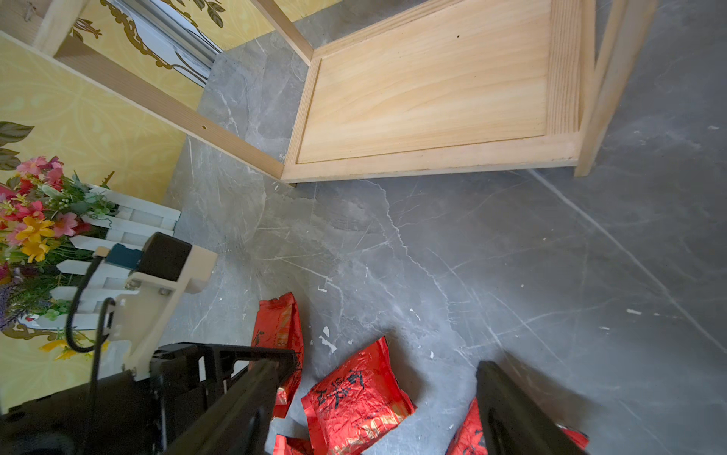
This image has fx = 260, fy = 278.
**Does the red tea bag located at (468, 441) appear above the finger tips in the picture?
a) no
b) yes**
a

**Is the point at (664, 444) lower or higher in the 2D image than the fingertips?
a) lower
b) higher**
a

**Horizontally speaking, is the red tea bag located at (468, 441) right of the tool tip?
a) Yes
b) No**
a

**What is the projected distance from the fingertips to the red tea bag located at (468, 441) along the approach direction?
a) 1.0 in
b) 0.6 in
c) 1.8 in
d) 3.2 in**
a

